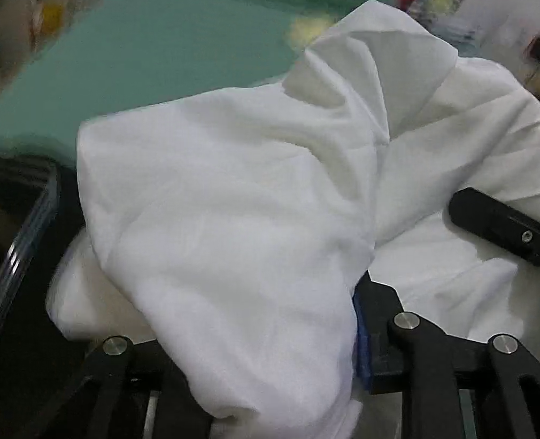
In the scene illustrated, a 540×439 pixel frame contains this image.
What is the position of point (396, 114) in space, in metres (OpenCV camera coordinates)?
(0.048, -0.040, 0.115)

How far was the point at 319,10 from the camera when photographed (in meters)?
0.83

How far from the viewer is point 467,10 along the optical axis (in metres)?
1.46

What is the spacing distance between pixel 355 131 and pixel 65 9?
5.961 ft

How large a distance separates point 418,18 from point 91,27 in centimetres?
108.2

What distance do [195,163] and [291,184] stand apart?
27 mm

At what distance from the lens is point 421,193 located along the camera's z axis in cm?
11.2

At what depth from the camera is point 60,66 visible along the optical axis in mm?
428

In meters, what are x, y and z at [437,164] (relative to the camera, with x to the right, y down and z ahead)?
(0.063, -0.020, 0.112)

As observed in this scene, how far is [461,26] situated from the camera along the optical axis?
966 millimetres

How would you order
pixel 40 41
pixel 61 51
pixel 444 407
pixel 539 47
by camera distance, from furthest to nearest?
pixel 539 47 → pixel 40 41 → pixel 61 51 → pixel 444 407

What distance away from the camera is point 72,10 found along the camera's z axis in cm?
128.2

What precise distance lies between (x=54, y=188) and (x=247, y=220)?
199 millimetres

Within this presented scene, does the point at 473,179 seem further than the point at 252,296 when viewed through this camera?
Yes

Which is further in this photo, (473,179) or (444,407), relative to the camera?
(473,179)

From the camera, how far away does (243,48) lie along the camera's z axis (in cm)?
56.3

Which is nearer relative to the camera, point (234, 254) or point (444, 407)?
point (444, 407)

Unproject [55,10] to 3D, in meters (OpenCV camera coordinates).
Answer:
(-1.081, -0.930, 1.098)

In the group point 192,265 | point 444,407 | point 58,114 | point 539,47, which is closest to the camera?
point 444,407

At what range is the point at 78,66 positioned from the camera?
0.43m

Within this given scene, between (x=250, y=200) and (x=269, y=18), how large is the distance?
0.78 metres

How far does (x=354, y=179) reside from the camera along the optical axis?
0.10 m

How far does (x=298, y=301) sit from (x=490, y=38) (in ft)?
7.88
